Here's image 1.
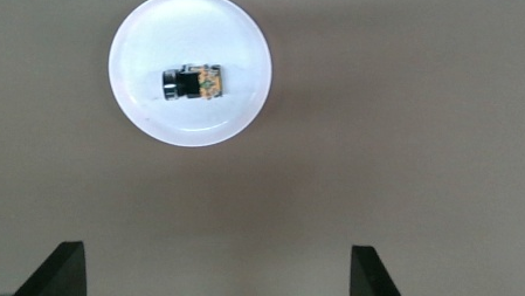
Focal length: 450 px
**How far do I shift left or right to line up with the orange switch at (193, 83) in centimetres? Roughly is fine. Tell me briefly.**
5 cm left, more or less.

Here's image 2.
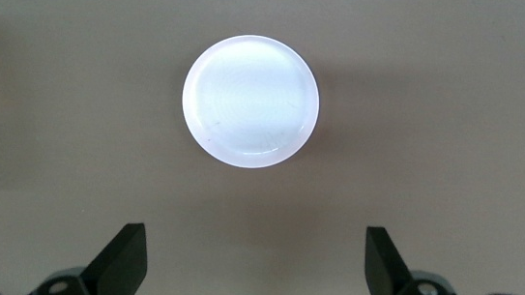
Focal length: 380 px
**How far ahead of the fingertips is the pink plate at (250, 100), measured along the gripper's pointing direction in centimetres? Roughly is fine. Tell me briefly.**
Approximately 36 cm.

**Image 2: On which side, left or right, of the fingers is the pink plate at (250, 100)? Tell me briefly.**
left

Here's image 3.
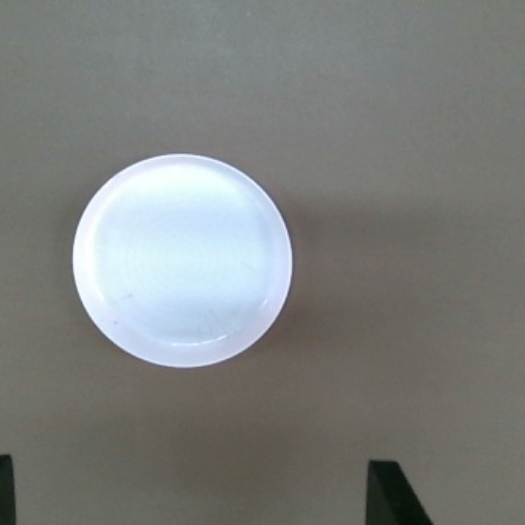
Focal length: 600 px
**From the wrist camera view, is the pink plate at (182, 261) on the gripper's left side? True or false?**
true

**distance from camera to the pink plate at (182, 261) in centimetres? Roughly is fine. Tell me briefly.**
About 52 cm from the camera.

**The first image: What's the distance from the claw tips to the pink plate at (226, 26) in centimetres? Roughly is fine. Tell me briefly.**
About 38 cm.

